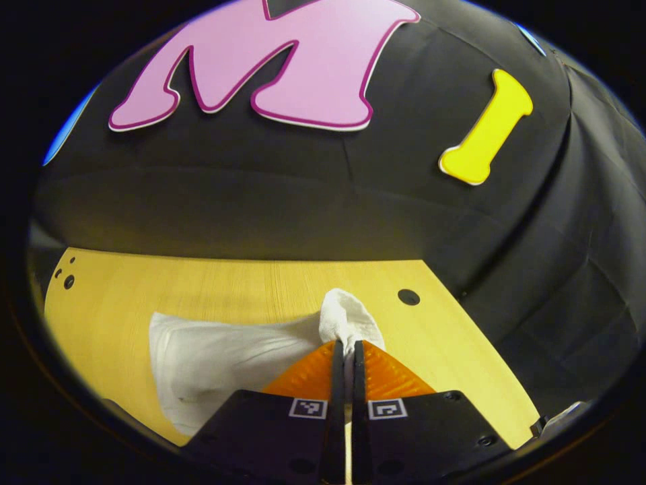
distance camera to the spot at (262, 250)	15.7 in
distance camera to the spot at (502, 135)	10.0 in
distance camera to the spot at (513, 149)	11.0 in
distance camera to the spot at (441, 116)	9.1 in
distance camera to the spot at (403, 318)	15.7 in
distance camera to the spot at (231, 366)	8.0 in
